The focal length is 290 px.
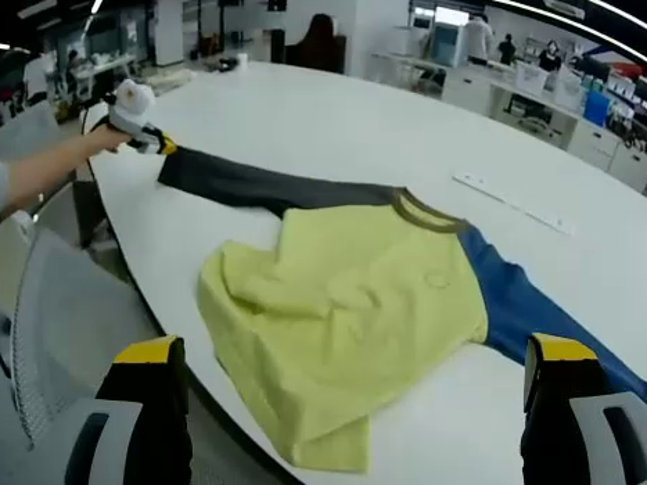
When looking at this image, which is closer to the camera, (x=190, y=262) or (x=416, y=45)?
(x=190, y=262)

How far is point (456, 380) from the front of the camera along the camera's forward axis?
0.264 meters

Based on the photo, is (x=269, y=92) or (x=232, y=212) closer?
(x=232, y=212)

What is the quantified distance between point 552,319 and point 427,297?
0.189 m

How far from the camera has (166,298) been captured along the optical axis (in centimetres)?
33.3

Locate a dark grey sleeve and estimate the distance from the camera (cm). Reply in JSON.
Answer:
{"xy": [263, 187], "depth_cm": 51.3}

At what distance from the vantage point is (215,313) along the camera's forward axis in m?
0.312

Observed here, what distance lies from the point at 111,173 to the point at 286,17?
3267 millimetres

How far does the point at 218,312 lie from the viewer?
1.020ft

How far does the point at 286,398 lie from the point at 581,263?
51.7 centimetres

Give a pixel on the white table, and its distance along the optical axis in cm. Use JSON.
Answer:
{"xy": [333, 129], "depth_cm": 73.1}

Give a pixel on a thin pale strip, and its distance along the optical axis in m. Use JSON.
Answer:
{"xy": [513, 201], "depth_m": 0.511}

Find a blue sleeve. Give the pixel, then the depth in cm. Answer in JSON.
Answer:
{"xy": [527, 309], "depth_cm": 31.6}

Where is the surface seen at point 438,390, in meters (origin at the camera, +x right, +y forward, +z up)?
(0.112, 0.257, -0.154)

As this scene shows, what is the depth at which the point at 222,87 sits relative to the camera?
109.0cm

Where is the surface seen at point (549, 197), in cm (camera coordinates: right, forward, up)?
(52.1, 52.9, 9.3)

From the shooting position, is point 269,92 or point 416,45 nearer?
point 269,92

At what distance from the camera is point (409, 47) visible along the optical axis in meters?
2.176

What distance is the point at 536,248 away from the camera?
407 millimetres

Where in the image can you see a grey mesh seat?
(56,337)

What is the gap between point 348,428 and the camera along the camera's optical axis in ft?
0.754

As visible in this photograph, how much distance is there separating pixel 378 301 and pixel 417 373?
0.101 meters
